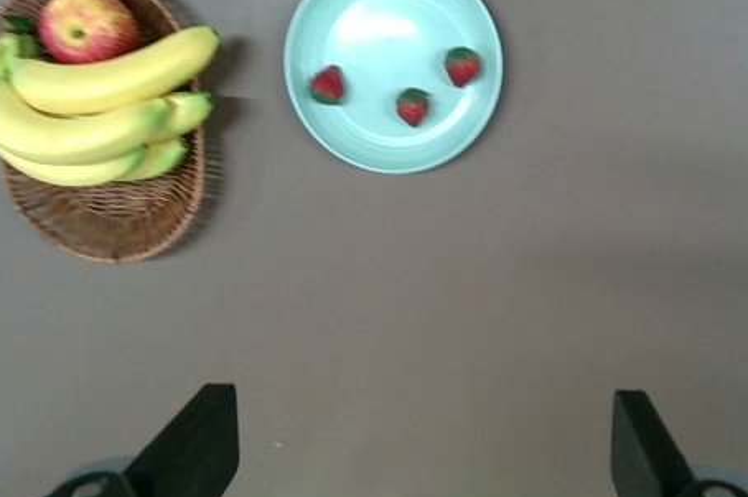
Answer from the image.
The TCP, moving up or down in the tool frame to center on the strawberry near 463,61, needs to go 0.136 m up.
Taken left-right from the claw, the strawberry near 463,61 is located 0.007 m right.
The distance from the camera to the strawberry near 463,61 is 0.572 m.
